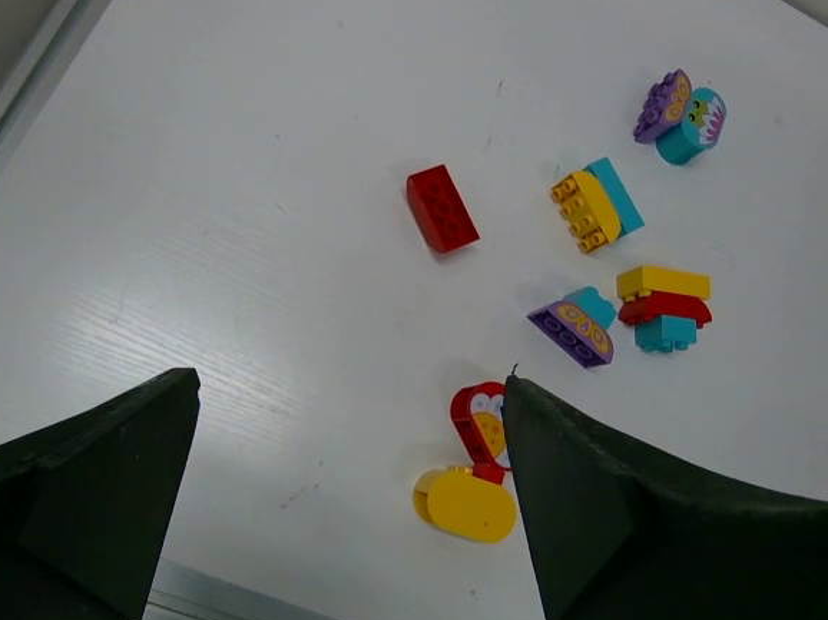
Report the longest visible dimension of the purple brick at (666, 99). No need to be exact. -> 68 mm.
